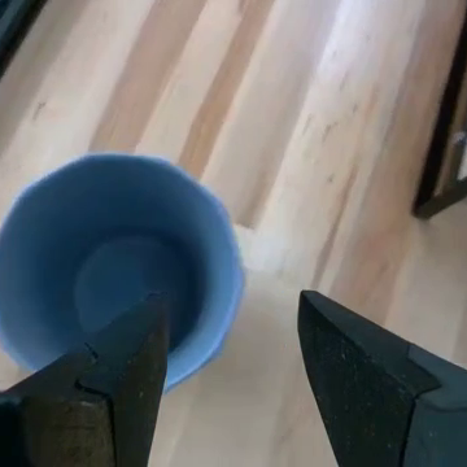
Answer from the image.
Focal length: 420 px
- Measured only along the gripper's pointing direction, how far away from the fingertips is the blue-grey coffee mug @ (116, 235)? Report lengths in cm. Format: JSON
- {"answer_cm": 9.0}
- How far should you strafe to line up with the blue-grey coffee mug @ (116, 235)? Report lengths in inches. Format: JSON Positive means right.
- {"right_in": -2.0}
